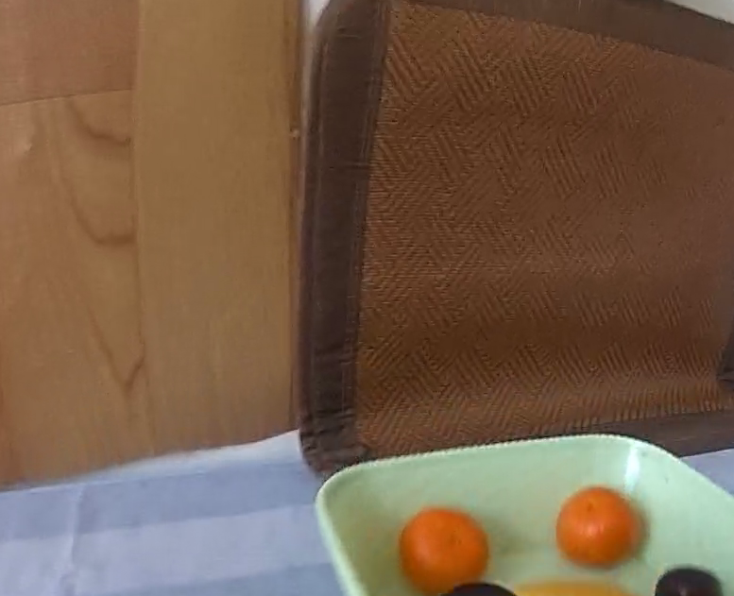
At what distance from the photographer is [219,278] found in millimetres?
405

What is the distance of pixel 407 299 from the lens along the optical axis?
1.406ft

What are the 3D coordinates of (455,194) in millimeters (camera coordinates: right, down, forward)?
(52, -63, 421)

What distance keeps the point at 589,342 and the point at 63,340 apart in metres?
0.350

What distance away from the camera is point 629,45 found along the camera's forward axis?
1.360ft

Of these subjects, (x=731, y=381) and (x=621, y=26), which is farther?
(x=731, y=381)

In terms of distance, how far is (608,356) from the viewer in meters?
0.496

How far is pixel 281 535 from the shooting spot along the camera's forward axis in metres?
0.343

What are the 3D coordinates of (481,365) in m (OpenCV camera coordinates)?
(0.076, 0.044, 0.465)

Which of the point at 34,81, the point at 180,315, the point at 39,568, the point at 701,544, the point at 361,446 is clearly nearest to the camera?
the point at 701,544

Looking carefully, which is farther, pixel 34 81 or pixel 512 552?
pixel 34 81

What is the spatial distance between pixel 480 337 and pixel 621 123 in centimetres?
17.2

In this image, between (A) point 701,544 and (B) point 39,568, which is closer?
(A) point 701,544

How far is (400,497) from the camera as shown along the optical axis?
0.299m

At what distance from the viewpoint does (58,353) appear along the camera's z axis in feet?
1.259

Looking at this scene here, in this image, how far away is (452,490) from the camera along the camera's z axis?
1.007ft

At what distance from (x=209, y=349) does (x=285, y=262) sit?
0.224 feet

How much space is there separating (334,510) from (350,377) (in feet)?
0.552

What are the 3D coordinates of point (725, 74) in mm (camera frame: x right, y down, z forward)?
(249, -177, 451)

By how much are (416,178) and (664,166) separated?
18.8 cm

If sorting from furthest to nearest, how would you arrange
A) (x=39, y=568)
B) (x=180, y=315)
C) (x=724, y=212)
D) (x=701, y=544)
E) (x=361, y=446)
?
(x=724, y=212) > (x=361, y=446) > (x=180, y=315) > (x=39, y=568) > (x=701, y=544)

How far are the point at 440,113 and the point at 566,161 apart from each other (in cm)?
9.7

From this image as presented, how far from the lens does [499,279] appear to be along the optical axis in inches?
17.54
